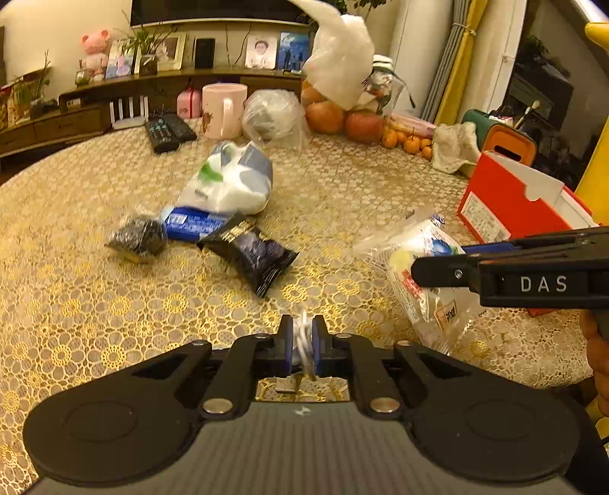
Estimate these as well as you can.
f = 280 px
Assess if point (384,251) is at a larger distance from the camera than point (251,107).
=> nope
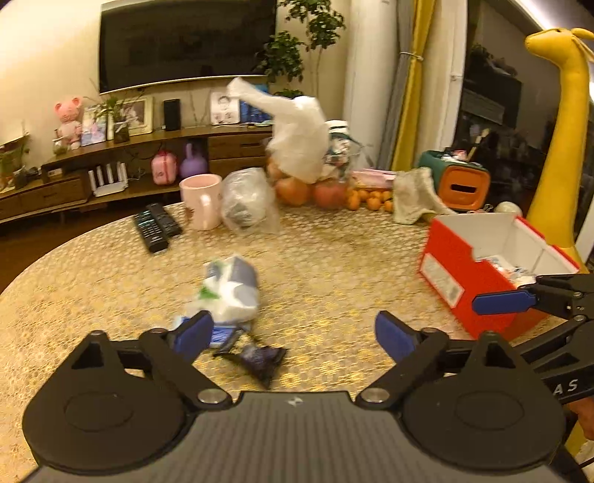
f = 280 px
Assess if point (298,264) is at a larger distance from the camera than point (298,21).
=> nope
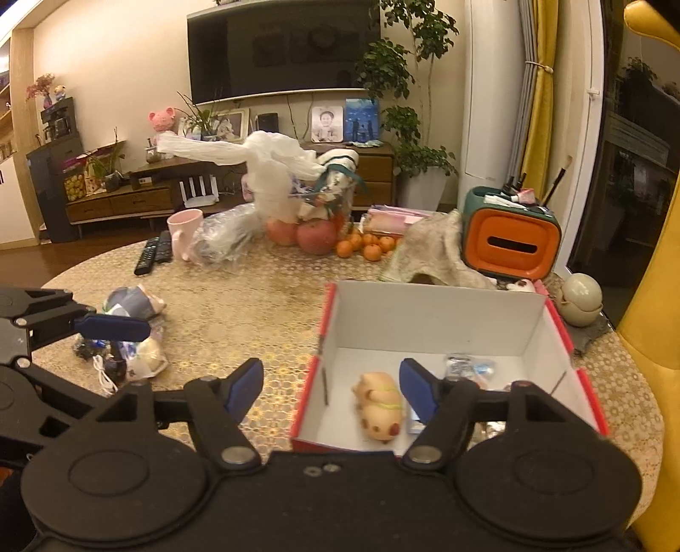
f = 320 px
Assess if point (143,336) is at a larger distance from the camera than point (178,385).
=> nope
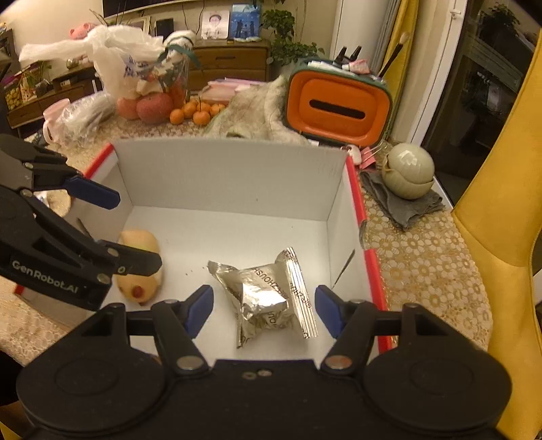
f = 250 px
Assess if point (473,288) is at a larger distance from the camera than point (157,107).
=> nope
